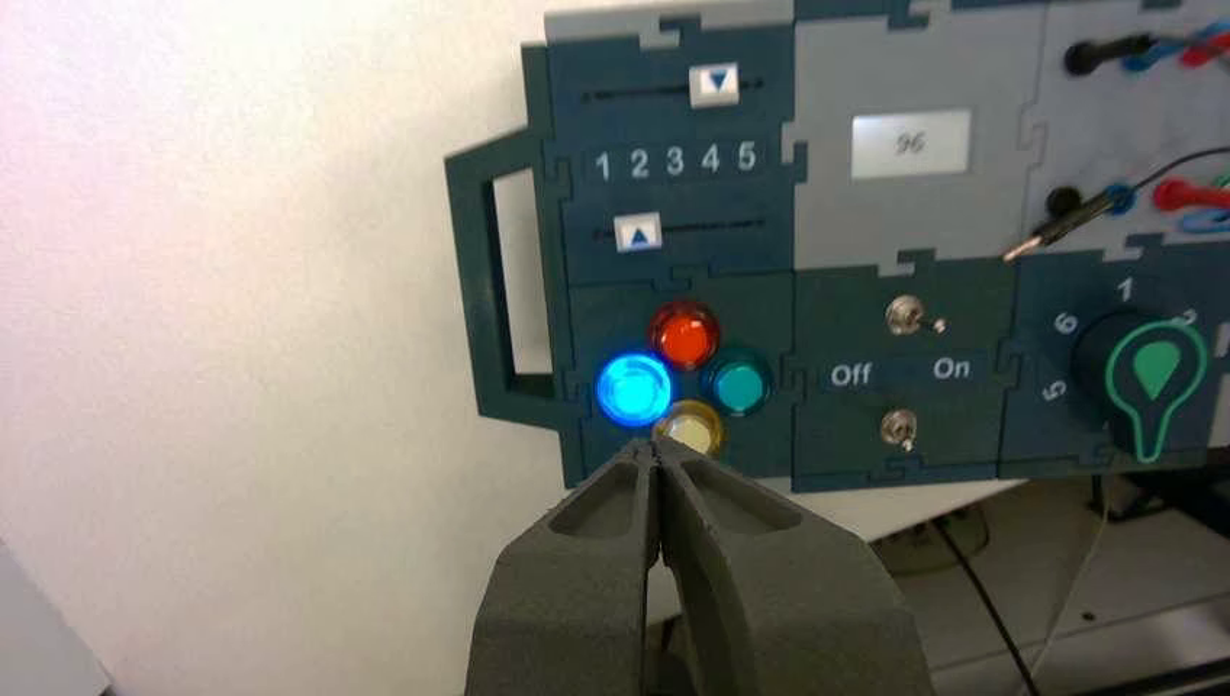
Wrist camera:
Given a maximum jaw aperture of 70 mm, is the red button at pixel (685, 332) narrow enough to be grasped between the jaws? Yes.
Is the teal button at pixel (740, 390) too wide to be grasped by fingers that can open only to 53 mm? No.
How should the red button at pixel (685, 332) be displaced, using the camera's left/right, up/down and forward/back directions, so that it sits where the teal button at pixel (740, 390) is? Right 26 mm, down 26 mm, forward 8 mm.
